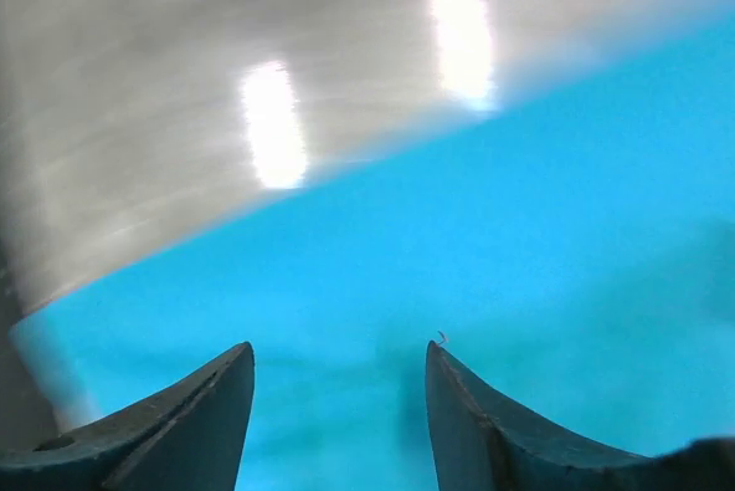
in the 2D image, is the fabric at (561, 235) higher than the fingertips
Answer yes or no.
Yes
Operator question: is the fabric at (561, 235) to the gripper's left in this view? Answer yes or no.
No
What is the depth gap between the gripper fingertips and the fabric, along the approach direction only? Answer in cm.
9.3
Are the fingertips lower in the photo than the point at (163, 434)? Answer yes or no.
No
